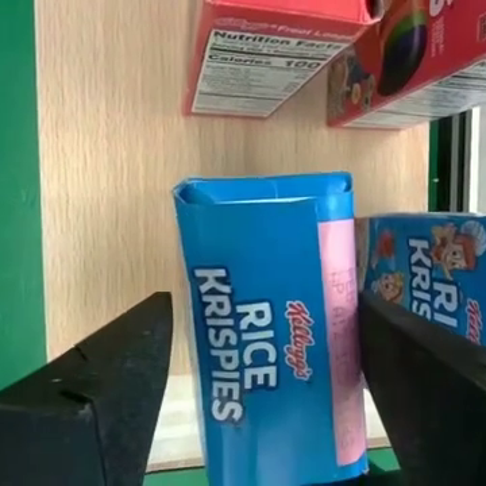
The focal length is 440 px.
<question>need to line up on the pink-red box located at (452,54), how much each way</question>
<answer>Correction is 53 millimeters to the right and 61 millimeters up.</answer>
<question>Before approaching the blue cereal box located at (266,227), how far must I move horizontally and vertically to be lined up?</question>
<answer>Approximately 4 millimeters to the left and 26 millimeters up.</answer>
<question>20 millimeters forward along the gripper axis — would that still leave it short of the pink-red box located at (452,54)? True or false?</question>
<answer>true</answer>
